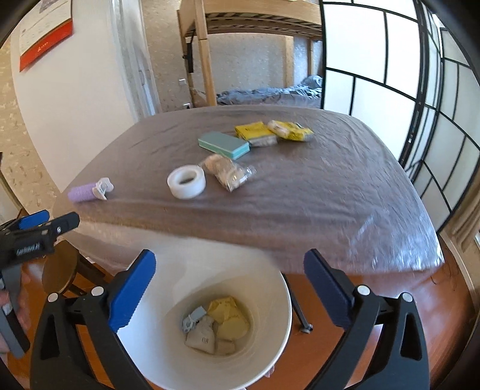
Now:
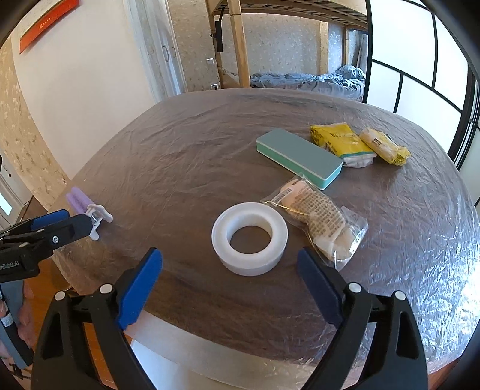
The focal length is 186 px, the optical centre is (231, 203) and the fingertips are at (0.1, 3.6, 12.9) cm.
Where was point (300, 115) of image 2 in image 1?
[233, 122]
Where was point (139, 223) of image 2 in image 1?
[129, 188]
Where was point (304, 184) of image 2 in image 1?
[218, 155]
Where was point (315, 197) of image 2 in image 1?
[221, 159]
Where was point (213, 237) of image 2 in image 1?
[168, 182]
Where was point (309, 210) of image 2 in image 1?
[217, 164]
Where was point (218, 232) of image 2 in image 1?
[170, 179]
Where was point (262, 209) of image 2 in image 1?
[193, 167]
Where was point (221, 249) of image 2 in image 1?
[171, 185]
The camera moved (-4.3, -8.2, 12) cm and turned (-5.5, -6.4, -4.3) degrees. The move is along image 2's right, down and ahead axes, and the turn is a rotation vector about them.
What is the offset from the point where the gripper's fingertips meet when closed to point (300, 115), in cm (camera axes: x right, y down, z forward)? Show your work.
Same point in image 1: (233, 122)
Lens distortion: too large to triangulate
Estimated depth ~ 25.6 cm
Right of the camera ~ 10.9 cm
Down from the camera ~ -14.1 cm
Offset = (right, down, depth) - fingertips = (10.9, -14.1, 25.6) - (0.1, 3.6, 12.9) = (10.8, -17.7, 12.7) cm
Would the fingertips close on that exact spot? no
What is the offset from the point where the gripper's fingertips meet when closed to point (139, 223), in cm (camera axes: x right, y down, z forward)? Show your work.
Same point in image 1: (129, 188)
Lens distortion: too large to triangulate
Estimated depth ~ 16.2 cm
Right of the camera ~ -8.9 cm
Down from the camera ~ 1.9 cm
Offset = (right, down, depth) - fingertips = (-8.9, 1.9, 16.2) - (0.1, 3.6, 12.9) = (-9.0, -1.7, 3.3) cm
Would the fingertips close on that exact spot? no
